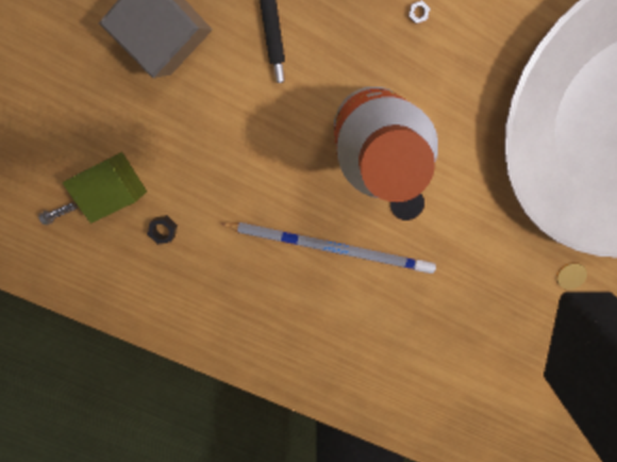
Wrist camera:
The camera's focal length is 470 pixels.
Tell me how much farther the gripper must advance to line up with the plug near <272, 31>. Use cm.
20.5
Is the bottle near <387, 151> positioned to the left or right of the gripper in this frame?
right
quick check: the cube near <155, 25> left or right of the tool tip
left
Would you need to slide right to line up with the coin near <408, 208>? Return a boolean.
True
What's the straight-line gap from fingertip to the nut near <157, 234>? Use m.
0.241
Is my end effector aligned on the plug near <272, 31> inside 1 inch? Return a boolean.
False
